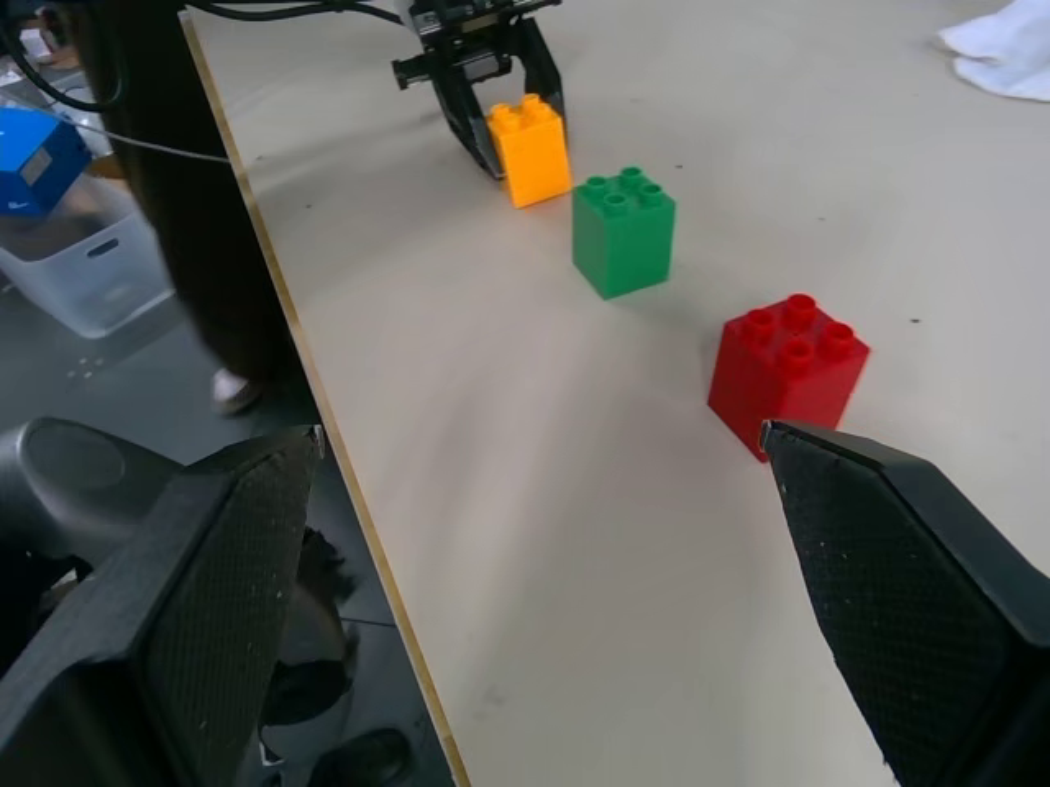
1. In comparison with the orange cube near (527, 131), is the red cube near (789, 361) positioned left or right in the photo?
right
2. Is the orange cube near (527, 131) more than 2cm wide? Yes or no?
yes
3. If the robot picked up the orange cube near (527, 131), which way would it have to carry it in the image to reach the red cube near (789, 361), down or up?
down
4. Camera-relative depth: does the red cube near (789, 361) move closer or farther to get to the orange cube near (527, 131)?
farther
